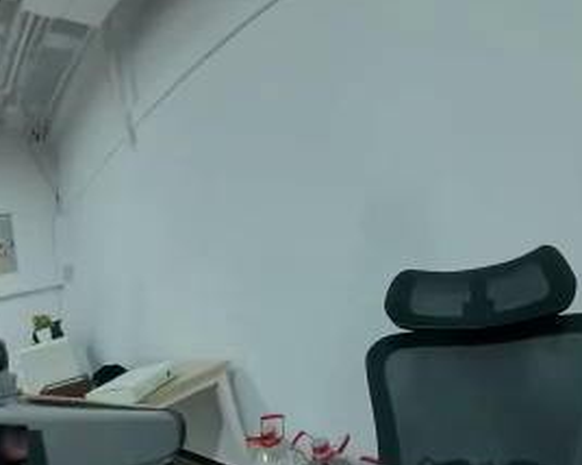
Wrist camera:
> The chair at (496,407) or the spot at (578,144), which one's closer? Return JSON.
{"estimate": "chair at (496,407)"}
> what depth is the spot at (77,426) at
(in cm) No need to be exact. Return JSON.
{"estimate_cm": 12}
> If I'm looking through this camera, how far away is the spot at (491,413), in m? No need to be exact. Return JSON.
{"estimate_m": 0.48}
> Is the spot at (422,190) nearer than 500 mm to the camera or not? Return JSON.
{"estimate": false}
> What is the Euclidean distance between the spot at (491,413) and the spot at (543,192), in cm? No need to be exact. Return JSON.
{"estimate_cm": 57}
